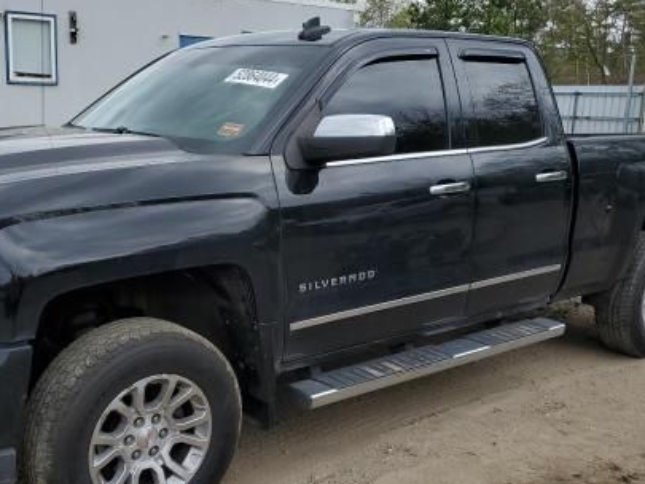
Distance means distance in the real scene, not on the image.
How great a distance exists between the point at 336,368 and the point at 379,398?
1.00 metres

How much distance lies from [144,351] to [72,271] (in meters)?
0.40

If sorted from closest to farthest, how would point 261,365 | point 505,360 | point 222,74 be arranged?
1. point 261,365
2. point 222,74
3. point 505,360

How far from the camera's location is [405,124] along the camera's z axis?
4091 mm

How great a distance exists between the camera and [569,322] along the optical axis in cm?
657

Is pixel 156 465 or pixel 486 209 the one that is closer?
pixel 156 465

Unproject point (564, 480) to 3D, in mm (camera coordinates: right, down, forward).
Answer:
(1103, 1089, 3891)

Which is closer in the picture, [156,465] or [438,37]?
[156,465]

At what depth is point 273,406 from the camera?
3569 millimetres

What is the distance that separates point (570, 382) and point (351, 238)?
89.2 inches

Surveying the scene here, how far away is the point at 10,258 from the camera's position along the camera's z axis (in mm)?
2694

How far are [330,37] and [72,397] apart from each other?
2.13m

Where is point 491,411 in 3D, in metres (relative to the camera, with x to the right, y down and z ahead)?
(0.93, 0.94, 4.69)

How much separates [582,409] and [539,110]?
171 centimetres

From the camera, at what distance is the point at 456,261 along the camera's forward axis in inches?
165

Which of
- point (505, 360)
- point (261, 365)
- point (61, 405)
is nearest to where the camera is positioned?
point (61, 405)

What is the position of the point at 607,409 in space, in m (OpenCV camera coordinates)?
(1.60, 0.95, 4.82)

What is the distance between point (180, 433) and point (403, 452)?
1327 mm

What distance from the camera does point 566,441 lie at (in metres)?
4.33

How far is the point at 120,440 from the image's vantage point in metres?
3.02

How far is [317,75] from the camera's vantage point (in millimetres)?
3776

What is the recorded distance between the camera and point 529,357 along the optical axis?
5758 mm

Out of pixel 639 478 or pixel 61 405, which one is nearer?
pixel 61 405
